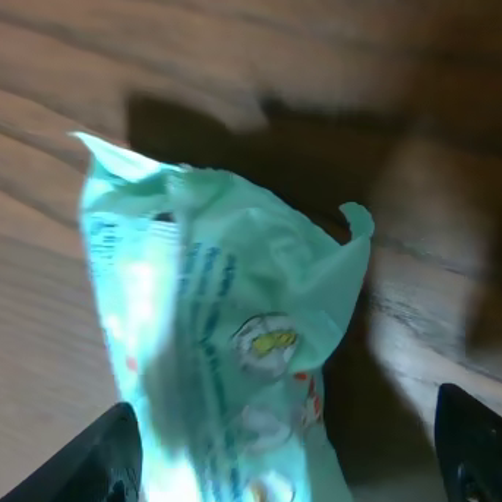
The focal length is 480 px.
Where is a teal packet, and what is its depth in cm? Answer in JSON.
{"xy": [227, 283], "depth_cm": 8.1}
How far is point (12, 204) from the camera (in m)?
0.140
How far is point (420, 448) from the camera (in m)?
0.117
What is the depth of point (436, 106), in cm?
9.3
